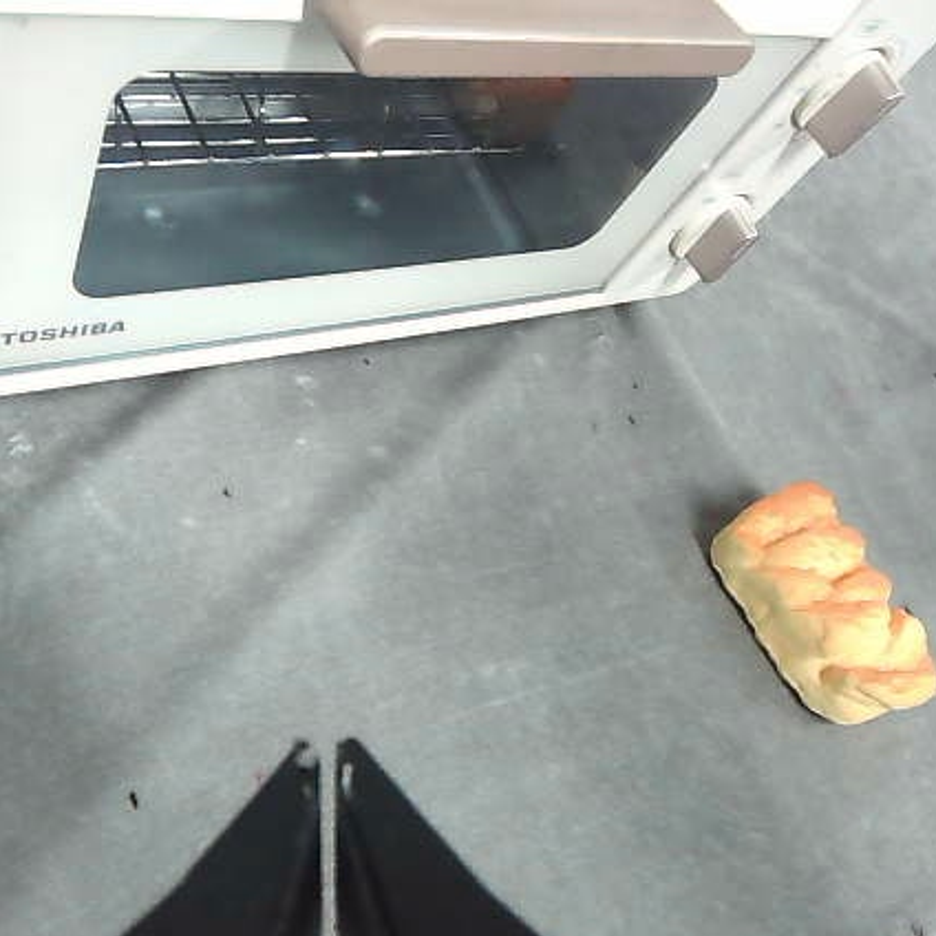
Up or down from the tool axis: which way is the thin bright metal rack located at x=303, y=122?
up

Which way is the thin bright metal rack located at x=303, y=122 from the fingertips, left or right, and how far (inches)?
0.5 left

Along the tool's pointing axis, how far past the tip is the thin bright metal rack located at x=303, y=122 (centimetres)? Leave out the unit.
38.3

